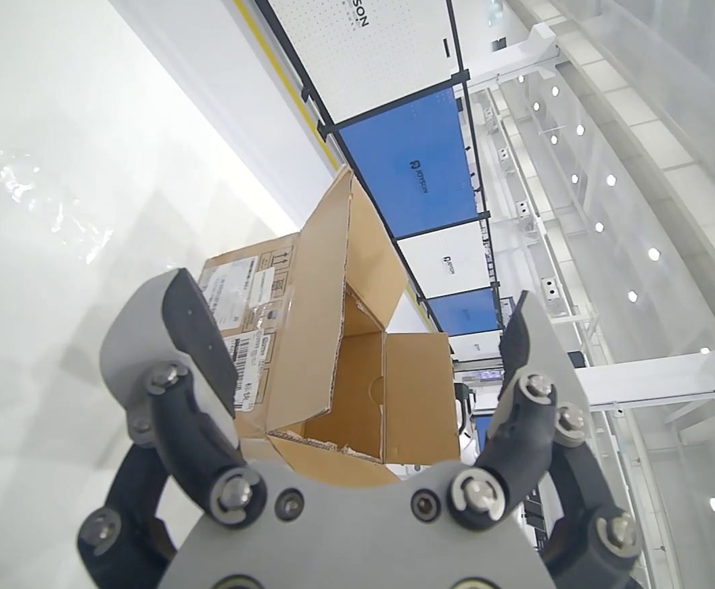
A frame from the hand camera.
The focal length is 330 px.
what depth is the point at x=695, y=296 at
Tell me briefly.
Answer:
4.42 meters or so.
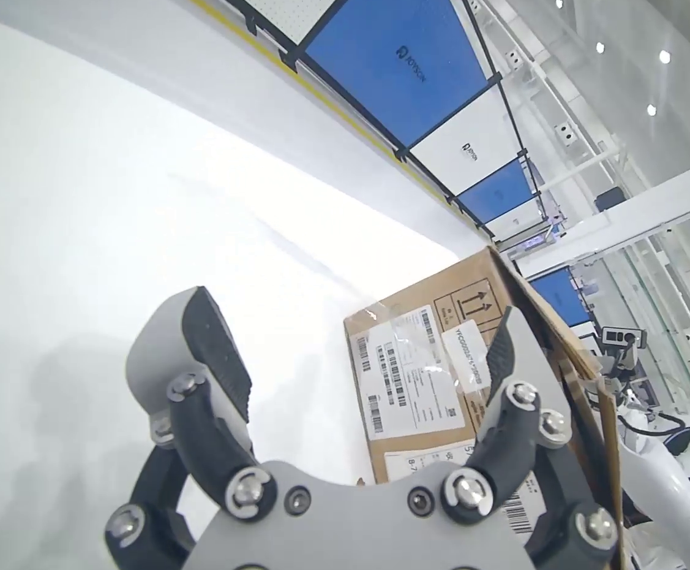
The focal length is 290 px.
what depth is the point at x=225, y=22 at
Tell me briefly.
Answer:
1.63 meters or so.
